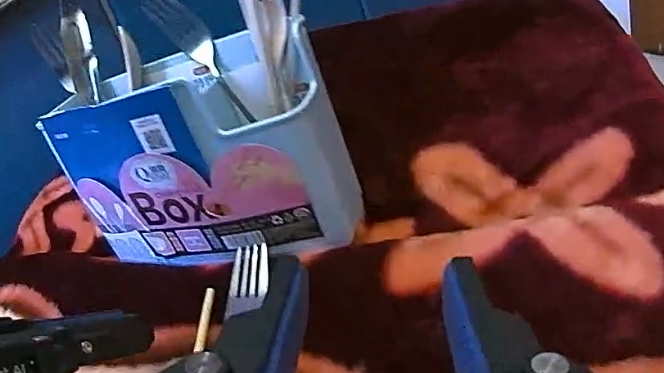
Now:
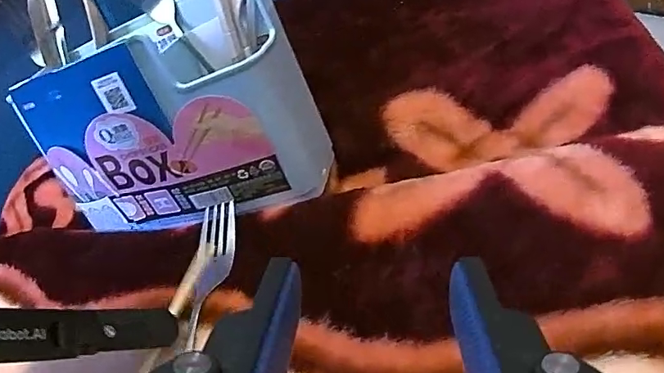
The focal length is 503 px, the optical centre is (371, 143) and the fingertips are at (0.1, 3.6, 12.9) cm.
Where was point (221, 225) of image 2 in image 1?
[253, 266]
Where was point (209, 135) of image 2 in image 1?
[247, 181]
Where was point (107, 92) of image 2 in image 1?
[147, 133]
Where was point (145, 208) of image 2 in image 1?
[175, 244]
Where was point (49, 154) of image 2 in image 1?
[79, 184]
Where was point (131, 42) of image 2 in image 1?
[176, 87]
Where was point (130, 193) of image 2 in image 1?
[161, 229]
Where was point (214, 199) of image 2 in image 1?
[246, 241]
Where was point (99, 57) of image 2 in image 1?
[140, 98]
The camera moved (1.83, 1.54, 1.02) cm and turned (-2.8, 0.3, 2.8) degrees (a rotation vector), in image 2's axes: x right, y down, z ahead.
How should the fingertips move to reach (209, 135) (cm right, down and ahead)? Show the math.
Same point in image 1: (247, 181)
Lens distortion: too large to triangulate
Depth by eye ≈ 25.6 cm
Right of the camera ≈ -8.6 cm
Down from the camera ≈ -0.4 cm
From the fingertips = (right, down, depth) - fingertips = (-8.6, -0.4, 25.6) - (0.1, 3.6, 12.9) = (-8.7, -4.0, 12.7) cm
Between the fingers? no
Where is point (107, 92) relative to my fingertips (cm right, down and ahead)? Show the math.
Same point in image 1: (147, 133)
Lens distortion: too large to triangulate
Depth by eye ≈ 24.3 cm
Right of the camera ≈ -14.2 cm
Down from the camera ≈ -2.7 cm
From the fingertips = (right, down, depth) - fingertips = (-14.2, -2.7, 24.3) - (0.1, 3.6, 12.9) = (-14.3, -6.3, 11.4) cm
Between the fingers? no
